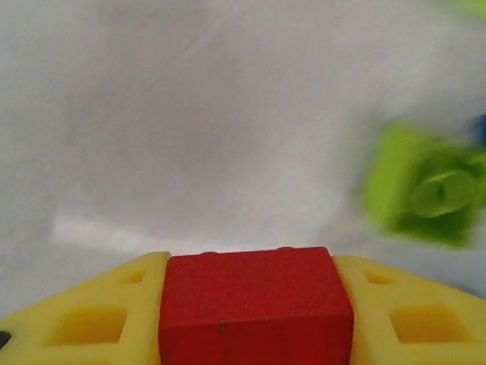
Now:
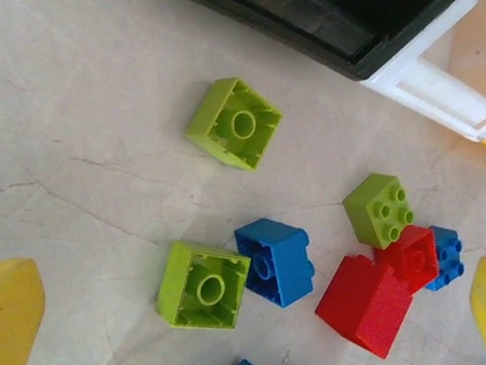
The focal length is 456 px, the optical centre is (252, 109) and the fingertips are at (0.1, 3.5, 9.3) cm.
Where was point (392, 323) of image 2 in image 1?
out of view
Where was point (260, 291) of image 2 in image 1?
out of view
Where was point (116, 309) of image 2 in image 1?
[305, 198]
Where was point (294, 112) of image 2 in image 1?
out of view
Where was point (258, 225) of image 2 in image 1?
out of view
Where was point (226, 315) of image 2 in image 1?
[455, 231]
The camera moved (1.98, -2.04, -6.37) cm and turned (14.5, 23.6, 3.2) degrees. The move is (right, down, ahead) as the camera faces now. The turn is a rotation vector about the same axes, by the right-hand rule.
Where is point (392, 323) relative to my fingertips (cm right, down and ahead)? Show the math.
In image 1: out of view, so can't triangulate
Depth by eye ≈ 24.9 cm
Right of the camera = (x - centre x) * depth / focal length = (392 - 252) * 24.9 / 456 = 7.6 cm
Down from the camera = (y - centre y) * depth / focal length = (323 - 109) * 24.9 / 456 = 11.7 cm
From the fingertips = (right, down, depth) - fingertips = (7.6, 11.7, 24.9) - (0.1, 3.5, 9.3) = (7.5, 8.2, 15.6) cm
If I closed now, would that point be between the fingertips? no
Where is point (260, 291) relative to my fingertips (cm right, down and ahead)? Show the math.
In image 1: out of view, so can't triangulate
Depth by eye ≈ 22.0 cm
Right of the camera = (x - centre x) * depth / focal length = (260 - 252) * 22.0 / 456 = 0.4 cm
Down from the camera = (y - centre y) * depth / focal length = (291 - 109) * 22.0 / 456 = 8.8 cm
From the fingertips = (right, down, depth) - fingertips = (0.4, 8.8, 22.0) - (0.1, 3.5, 9.3) = (0.3, 5.3, 12.7) cm
If I closed now, would that point be between the fingertips? no
